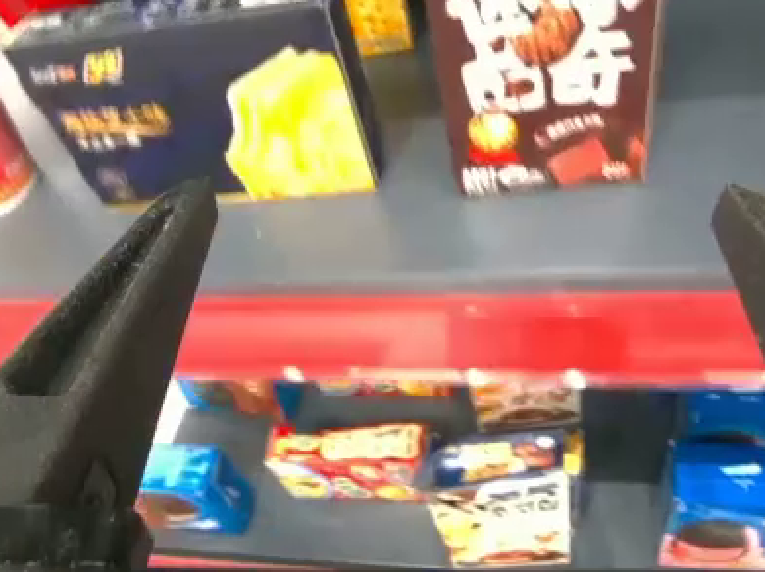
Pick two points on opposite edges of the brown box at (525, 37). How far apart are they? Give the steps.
Physical size ~ 8.8 cm
Opposite edges: (434, 37), (658, 37)
Size in pixels = 658 - 434 = 224 px
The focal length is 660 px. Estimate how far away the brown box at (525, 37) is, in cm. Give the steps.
Distance = focal length * physical size / size in pixels = 660 * 8.8 / 224 = 25.9 cm
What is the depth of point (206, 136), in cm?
31.9
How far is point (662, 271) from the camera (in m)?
0.27
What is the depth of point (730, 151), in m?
0.32
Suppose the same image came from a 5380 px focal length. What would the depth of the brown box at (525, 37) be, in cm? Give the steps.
Distance = focal length * physical size / size in pixels = 5380 * 8.8 / 224 = 211.4 cm
